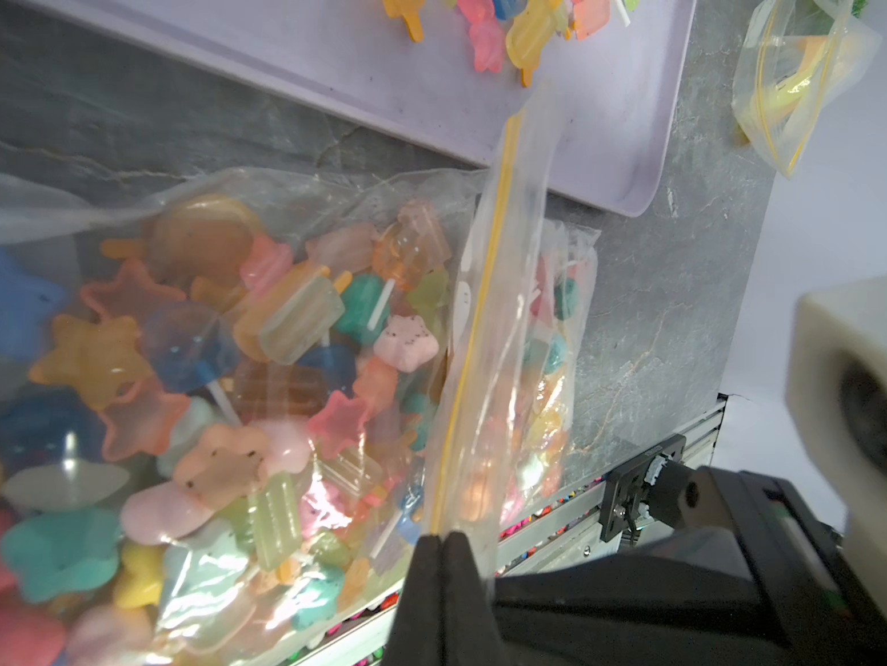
**How far ahead, along the approach direction, is the lilac tray near (326, 53) from the gripper fingers? No need to be exact.**
80 mm.

**how much do we translate the arm in the plane at right angles to the fingers to target the lilac tray near (326, 53)
No need to be exact.**
Left: 32 mm and up: 108 mm.

